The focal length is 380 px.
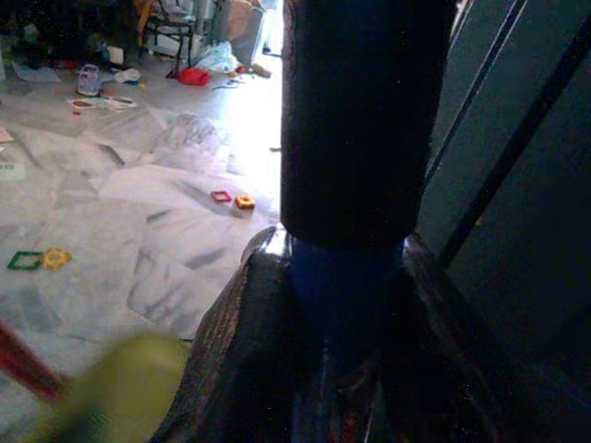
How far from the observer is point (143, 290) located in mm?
1060

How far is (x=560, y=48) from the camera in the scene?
32.2 centimetres

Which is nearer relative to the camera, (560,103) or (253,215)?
(560,103)

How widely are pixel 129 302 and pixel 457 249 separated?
885mm

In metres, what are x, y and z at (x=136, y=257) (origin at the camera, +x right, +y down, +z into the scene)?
(-0.495, 0.118, 1.151)

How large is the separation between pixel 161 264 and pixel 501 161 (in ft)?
3.330

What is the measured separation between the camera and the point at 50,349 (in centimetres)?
86.1

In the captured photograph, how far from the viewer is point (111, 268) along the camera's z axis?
1094 mm

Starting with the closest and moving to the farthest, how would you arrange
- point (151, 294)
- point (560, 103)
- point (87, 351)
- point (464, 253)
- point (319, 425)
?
point (319, 425), point (560, 103), point (464, 253), point (87, 351), point (151, 294)

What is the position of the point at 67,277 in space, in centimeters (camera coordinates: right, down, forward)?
(-63.1, 16.2, 102.8)

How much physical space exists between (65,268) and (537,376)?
1.118 m

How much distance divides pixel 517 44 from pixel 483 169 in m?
0.119

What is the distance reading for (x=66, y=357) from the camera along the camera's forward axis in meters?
0.855

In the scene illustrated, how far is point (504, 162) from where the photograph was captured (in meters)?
0.381

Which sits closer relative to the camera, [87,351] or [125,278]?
[87,351]

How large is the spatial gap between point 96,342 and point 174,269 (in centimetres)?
30.7

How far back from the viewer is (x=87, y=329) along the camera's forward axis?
923 mm

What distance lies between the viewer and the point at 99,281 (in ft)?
3.423

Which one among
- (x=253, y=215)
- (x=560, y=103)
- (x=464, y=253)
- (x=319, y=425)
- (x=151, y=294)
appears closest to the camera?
(x=319, y=425)

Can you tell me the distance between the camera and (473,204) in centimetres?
41.1

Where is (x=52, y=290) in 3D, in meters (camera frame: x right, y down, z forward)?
(-0.646, 0.189, 0.984)

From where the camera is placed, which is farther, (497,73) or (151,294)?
(151,294)

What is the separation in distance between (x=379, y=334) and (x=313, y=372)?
0.015 meters
